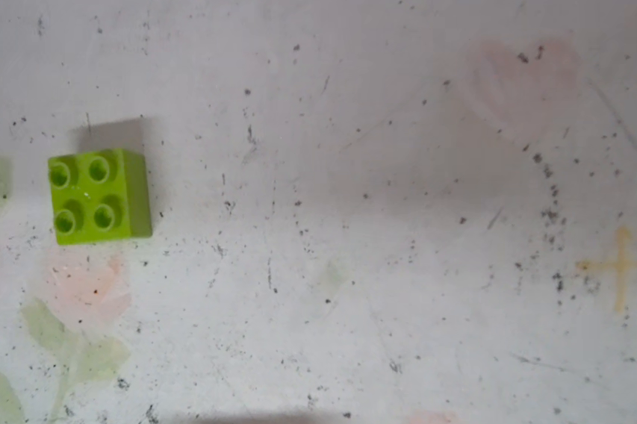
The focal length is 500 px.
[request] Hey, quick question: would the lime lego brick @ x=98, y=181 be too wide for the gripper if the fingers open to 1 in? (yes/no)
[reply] yes
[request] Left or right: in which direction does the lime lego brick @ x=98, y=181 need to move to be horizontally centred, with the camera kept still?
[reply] right
